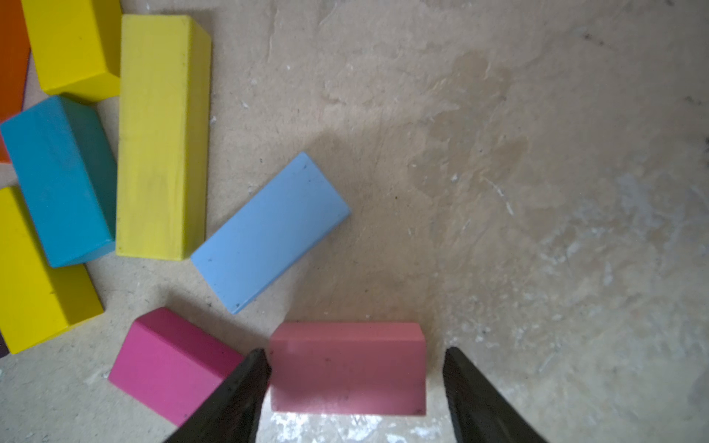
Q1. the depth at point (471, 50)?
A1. 10.3 cm

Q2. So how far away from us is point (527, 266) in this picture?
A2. 10.5 cm

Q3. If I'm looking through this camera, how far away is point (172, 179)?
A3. 9.9 cm

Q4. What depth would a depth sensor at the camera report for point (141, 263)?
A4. 11.5 cm

